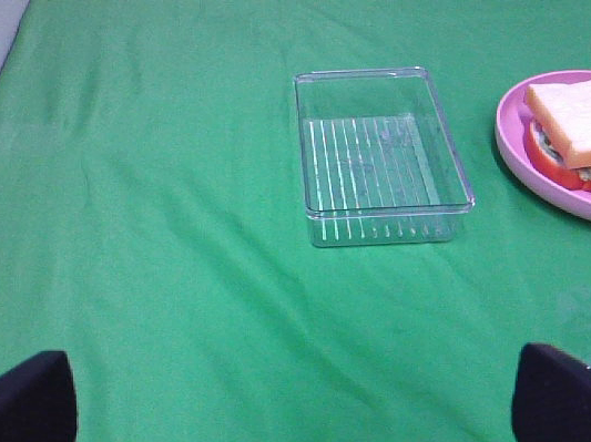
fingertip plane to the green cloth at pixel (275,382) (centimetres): 22
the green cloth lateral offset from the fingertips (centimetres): left by 1
